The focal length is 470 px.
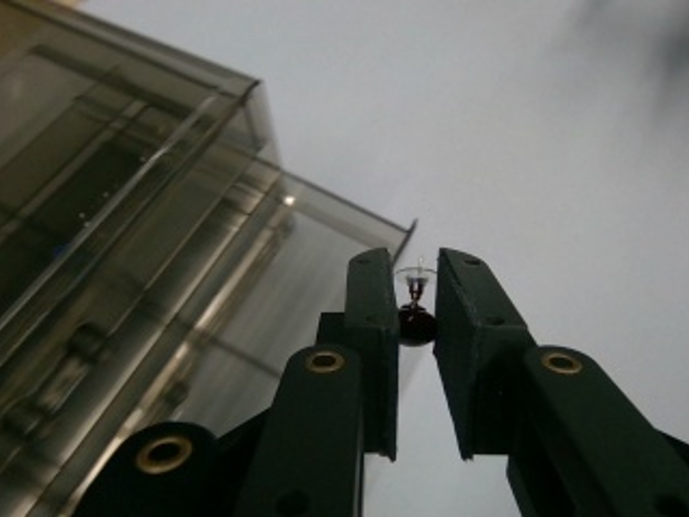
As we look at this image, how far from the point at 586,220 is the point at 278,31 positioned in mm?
247

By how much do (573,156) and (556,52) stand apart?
9.3 centimetres

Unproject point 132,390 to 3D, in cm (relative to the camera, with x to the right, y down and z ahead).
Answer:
(-8.1, 5.1, 18.2)

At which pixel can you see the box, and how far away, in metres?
[78, 203], 0.194 metres

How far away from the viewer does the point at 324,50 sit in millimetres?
327

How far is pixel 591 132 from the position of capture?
28.8 cm

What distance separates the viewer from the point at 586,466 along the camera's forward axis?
5.0 centimetres

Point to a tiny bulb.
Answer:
(412, 311)

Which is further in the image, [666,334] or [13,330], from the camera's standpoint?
[666,334]

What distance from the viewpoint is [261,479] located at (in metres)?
0.051

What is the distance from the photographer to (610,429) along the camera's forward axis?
5.5 cm

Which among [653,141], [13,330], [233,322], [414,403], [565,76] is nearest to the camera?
[13,330]

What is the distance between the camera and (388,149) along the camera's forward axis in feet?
0.939

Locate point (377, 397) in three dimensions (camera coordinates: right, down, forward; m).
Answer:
(0.006, 0.024, 0.080)

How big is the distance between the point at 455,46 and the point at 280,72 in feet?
0.408

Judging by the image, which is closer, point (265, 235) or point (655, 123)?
point (265, 235)

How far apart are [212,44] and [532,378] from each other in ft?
1.105

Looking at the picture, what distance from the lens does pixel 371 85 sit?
311 mm

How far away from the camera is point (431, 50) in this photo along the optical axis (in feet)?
1.066
